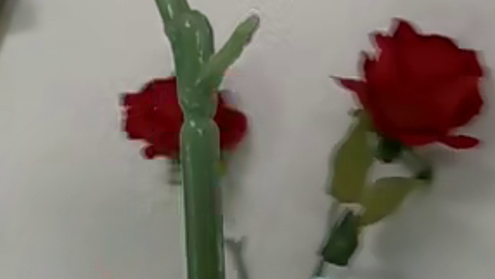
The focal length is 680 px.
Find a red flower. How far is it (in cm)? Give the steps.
Pixel: (412, 87)
Edges: (362, 66), (478, 112)
Apparent span = sqrt((478 - 362)^2 + (112 - 66)^2) = 125 px
Real span: about 7.1 cm
Depth = focal length * real span / apparent span = 680 * 7.1 / 125 = 38.6 cm
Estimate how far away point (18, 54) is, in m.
0.80
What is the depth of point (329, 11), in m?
0.50
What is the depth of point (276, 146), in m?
0.51
